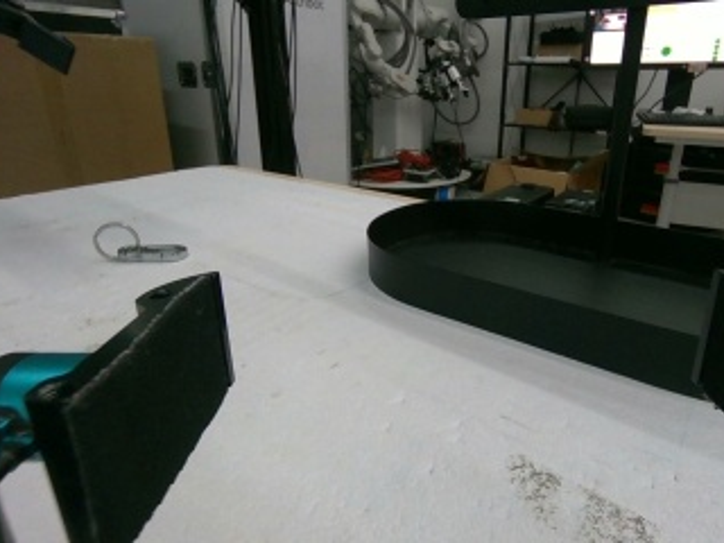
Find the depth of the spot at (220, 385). About 9.4 cm
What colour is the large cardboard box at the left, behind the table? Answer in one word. Brown
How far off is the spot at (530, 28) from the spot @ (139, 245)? About 353.4 cm
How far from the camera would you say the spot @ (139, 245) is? About 40.2 cm
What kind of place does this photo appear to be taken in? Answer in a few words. A robotics lab or workshop
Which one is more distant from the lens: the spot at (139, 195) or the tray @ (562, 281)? The spot at (139, 195)
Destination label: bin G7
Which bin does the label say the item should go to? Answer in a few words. Bin G7
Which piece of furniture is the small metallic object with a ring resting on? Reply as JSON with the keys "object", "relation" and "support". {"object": "small metallic object with a ring", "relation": "on", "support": "table"}
